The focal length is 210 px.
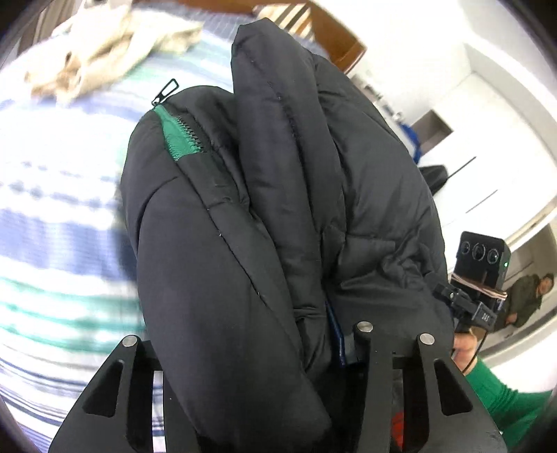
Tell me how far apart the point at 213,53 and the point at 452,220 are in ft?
7.41

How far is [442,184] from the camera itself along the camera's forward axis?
165.1 centimetres

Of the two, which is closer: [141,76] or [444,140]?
[141,76]

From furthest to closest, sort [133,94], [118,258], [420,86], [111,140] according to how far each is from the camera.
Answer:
[420,86] > [133,94] > [111,140] > [118,258]

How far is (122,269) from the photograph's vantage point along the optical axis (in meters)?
0.18

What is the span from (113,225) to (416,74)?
2.71 m

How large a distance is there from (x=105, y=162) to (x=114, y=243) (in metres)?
0.13

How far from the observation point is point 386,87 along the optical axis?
5.501ft

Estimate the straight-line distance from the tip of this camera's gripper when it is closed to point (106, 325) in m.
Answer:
0.17

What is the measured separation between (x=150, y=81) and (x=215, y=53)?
562 mm

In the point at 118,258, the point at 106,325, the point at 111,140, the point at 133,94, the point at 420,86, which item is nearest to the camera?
the point at 106,325

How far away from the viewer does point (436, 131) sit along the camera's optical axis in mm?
1849

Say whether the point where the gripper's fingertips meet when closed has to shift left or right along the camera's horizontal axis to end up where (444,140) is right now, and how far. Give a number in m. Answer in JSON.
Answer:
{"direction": "right", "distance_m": 1.894}

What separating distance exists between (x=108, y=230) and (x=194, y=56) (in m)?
0.78

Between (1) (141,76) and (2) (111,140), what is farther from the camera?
(1) (141,76)

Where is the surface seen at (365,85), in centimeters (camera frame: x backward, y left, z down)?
(-168.6, -89.7, -148.8)

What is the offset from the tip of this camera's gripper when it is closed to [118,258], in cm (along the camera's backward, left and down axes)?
(-5.2, 16.9, -0.6)

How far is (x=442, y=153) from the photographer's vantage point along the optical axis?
173.4 centimetres

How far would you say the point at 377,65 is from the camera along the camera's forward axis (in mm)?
1460

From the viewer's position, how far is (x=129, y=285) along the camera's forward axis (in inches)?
7.00

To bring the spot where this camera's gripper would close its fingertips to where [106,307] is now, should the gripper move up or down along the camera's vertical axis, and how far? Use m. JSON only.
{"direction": "down", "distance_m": 0.040}

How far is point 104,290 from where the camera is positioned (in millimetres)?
157

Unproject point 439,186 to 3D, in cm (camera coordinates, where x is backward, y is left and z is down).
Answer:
(-164.9, -160.5, -44.8)

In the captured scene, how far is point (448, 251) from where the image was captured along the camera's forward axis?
1523mm

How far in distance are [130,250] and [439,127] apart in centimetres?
296.8

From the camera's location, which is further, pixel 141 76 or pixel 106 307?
pixel 141 76

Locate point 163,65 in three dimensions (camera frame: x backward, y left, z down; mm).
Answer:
(-429, 341, -496)
